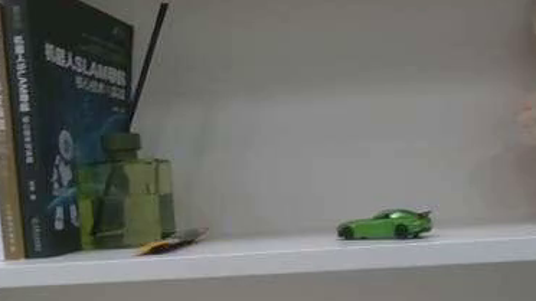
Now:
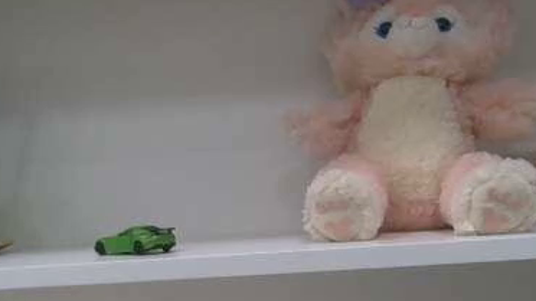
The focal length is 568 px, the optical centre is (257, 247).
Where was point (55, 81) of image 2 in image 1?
[238, 63]
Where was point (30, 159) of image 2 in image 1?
[209, 144]
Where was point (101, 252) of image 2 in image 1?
[346, 237]
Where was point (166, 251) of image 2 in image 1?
[415, 236]
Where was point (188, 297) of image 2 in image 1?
[373, 288]
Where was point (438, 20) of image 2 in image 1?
out of view
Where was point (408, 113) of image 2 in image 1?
out of view
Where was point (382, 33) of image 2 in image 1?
out of view
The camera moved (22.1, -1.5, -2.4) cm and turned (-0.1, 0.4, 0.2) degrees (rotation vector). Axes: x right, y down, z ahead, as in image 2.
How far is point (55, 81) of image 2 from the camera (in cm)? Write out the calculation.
Match in image 1: (238, 63)
Lens distortion: small
Without the rotation = (238, 63) rotated by (0.1, -0.4, -0.2) degrees = (233, 62)
Parallax in x = 233 - 55 = 178 px
Pixels from centre = 233 - 257 = -24 px
Depth = (focal length * move right - pixels from centre * move ahead) / parallax = (568 * 22.1 - (-24) * (-2.4)) / 178 = (12552.8 - 57.6) / 178 = 12495.2 / 178 = 70.2 cm
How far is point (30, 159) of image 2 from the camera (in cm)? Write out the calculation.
Match in image 1: (209, 144)
Lens distortion: small
Without the rotation = (209, 144) rotated by (0.1, -0.4, -0.2) degrees = (205, 143)
Parallax in x = 205 - 30 = 175 px
Pixels from centre = 205 - 257 = -52 px
Depth = (focal length * move right - pixels from centre * move ahead) / parallax = (568 * 22.1 - (-52) * (-2.4)) / 175 = (12552.8 - 124.8) / 175 = 12428 / 175 = 71.0 cm
